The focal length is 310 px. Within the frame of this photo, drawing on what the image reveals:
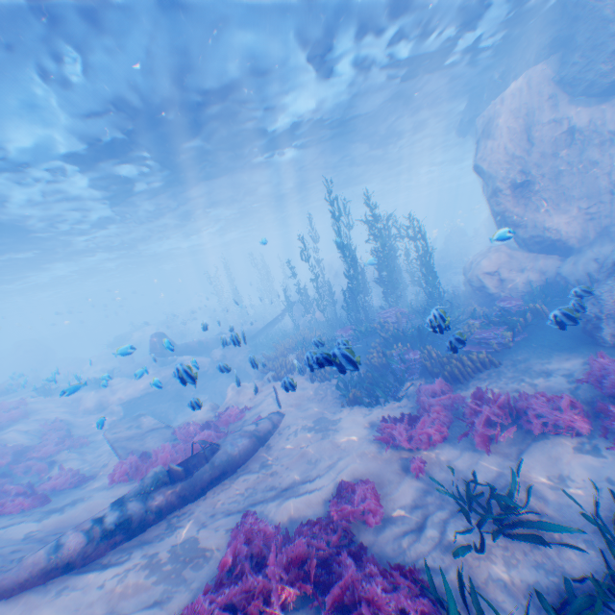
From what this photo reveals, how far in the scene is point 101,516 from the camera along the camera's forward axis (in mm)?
6363

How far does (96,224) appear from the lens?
24.3 metres

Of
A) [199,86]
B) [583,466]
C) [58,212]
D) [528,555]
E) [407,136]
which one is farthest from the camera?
[407,136]

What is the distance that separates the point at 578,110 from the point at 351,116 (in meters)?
10.8

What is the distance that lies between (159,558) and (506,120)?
19.7m

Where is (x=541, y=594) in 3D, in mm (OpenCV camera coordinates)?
(2876, 3525, 3779)

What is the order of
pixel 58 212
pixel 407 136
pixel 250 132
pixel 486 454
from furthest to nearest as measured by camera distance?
1. pixel 407 136
2. pixel 58 212
3. pixel 250 132
4. pixel 486 454

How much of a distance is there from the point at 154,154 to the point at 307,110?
27.1 ft

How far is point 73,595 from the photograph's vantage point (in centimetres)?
509

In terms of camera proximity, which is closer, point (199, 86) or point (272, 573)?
point (272, 573)

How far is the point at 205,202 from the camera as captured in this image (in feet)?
87.7

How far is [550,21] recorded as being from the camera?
532 inches

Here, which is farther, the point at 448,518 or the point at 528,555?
the point at 448,518

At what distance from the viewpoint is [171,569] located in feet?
18.1

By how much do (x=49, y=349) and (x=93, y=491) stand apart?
139ft

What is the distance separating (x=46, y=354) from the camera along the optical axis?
3844 cm

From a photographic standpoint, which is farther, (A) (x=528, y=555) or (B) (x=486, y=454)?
(B) (x=486, y=454)

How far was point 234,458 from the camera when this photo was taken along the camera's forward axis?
8.84 metres

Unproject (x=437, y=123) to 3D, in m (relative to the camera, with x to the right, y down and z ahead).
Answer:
(10.08, -14.25, 23.81)

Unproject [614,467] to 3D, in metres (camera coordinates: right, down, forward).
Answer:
(5.20, 2.71, 5.21)

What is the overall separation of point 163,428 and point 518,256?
55.1 ft

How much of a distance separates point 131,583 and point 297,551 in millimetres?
2943

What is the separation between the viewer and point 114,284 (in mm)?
67500
